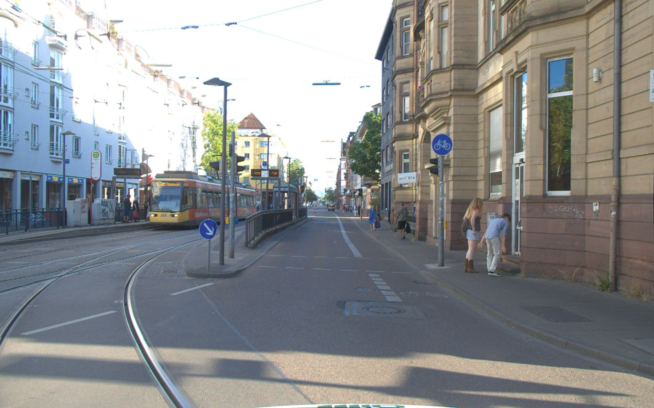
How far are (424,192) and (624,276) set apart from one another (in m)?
16.5

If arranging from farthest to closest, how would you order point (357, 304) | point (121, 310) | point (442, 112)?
point (442, 112)
point (357, 304)
point (121, 310)

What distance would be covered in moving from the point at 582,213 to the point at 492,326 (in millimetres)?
5637

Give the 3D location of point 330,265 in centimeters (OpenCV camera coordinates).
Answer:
(-5, 167, 1487)

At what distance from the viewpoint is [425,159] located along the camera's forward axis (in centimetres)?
2651

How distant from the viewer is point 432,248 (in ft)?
71.4

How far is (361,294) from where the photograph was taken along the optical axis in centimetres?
952

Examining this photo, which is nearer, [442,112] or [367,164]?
[442,112]

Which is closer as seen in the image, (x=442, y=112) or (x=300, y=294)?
(x=300, y=294)

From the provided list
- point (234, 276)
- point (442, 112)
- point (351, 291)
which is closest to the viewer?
point (351, 291)

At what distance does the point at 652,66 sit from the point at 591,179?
2.62 metres

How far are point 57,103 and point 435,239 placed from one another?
31466 millimetres

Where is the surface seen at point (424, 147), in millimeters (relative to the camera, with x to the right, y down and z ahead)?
(4469, -2432, 26525)

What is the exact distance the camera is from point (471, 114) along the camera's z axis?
20.0m

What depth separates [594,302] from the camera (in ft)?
28.8

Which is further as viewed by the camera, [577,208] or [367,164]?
[367,164]

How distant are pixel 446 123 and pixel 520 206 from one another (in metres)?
7.66

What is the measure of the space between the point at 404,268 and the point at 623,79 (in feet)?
23.1

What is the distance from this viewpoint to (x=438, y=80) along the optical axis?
20.8 metres

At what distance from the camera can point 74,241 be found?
68.5 ft

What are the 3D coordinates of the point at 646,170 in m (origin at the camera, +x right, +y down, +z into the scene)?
(5.53, -0.50, 9.69)

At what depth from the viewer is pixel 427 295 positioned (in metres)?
9.68

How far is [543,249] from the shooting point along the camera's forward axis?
1163 cm
